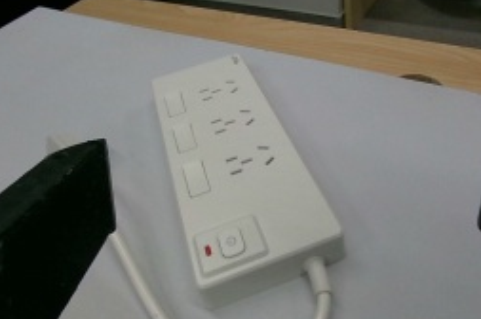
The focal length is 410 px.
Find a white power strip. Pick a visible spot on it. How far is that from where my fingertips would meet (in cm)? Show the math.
Where the fingertips would meet: at (292, 151), depth ≈ 11.2 cm
White power strip: at (259, 219), depth ≈ 24.3 cm
Forward = object depth - fingertip depth = 24.3 - 11.2 = 13.1 cm
Right of the fingertips ≈ -0.9 cm
Down from the fingertips ≈ 4.8 cm
Straight-line distance = √(forward² + right² + down²) = √(13.1² + (-0.9)² + 4.8²) = 14.0 cm
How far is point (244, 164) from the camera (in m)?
0.28
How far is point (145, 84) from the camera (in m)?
0.41
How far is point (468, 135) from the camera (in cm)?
29.8
